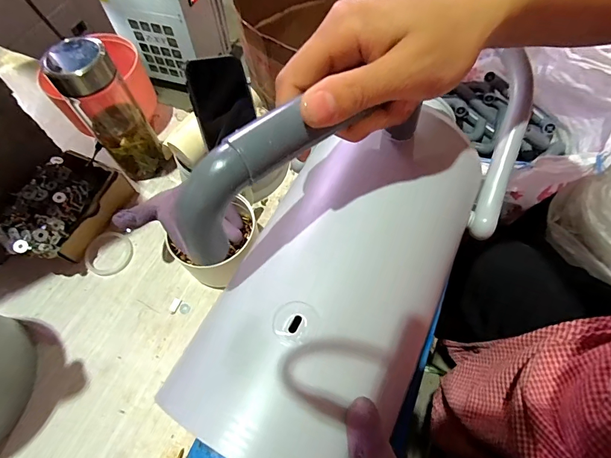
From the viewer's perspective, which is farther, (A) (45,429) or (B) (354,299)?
(A) (45,429)

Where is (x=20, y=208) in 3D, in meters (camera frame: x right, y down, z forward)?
(-0.354, -0.025, 0.451)

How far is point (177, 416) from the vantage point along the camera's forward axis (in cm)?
19.4

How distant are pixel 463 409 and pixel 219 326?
529 millimetres

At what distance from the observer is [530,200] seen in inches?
26.38

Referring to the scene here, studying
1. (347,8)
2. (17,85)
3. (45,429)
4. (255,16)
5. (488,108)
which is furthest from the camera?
(255,16)

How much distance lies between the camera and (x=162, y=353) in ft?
1.441

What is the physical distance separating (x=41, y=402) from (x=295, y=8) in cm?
131.3

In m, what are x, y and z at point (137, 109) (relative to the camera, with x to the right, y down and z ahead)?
(-0.236, -0.166, 0.506)

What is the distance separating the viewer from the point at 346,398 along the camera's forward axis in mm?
199

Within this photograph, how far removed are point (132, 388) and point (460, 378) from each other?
0.524m

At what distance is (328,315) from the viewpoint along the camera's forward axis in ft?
0.705

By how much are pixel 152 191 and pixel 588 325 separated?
0.648m

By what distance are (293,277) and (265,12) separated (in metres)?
1.290

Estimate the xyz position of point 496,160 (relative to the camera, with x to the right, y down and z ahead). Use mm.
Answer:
(170, -61, 322)

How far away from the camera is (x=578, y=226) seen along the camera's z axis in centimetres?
63.6

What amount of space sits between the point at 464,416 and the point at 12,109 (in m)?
0.772

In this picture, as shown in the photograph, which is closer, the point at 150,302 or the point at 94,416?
the point at 94,416

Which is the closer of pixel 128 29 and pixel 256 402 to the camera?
pixel 256 402

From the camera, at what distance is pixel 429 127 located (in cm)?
28.8

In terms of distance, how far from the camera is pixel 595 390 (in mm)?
401

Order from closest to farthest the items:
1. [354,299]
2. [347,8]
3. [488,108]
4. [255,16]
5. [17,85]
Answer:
[347,8] < [354,299] < [17,85] < [488,108] < [255,16]

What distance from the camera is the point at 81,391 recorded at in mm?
420
